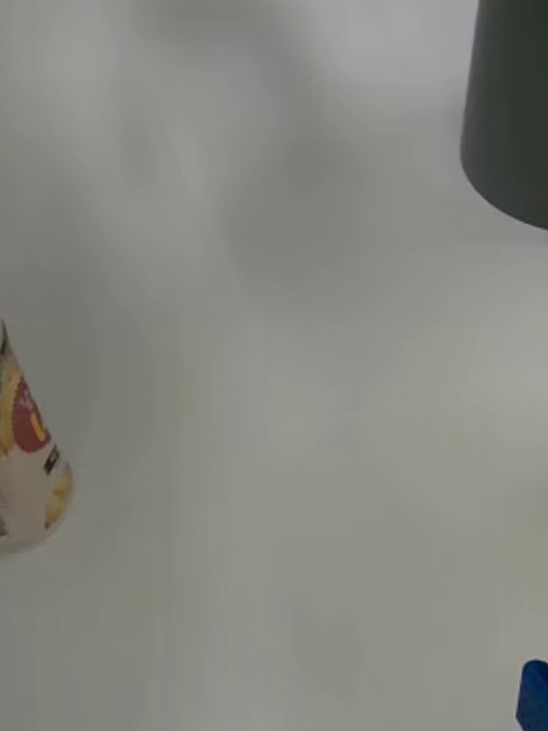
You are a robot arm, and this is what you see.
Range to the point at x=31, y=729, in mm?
It's roughly 366 mm from the lens.
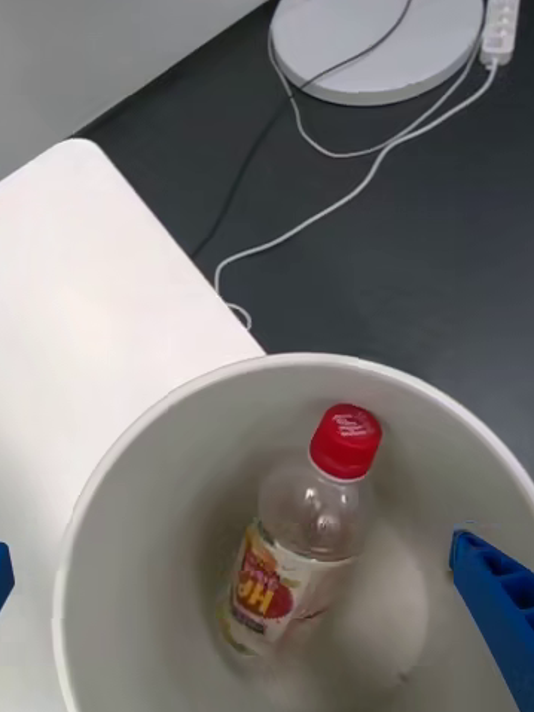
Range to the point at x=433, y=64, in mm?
It's roughly 1568 mm from the lens.
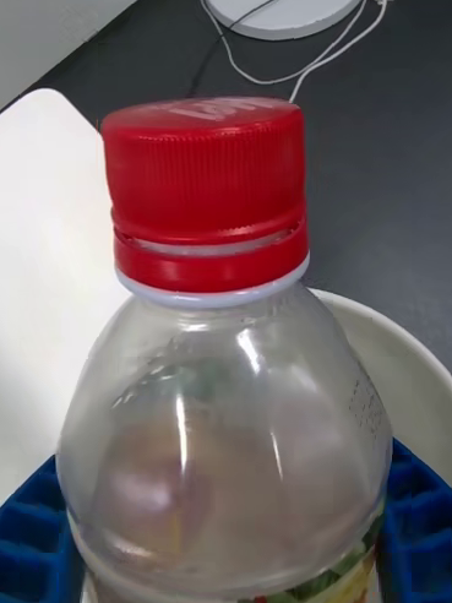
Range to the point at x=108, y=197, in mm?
It's roughly 569 mm from the lens.
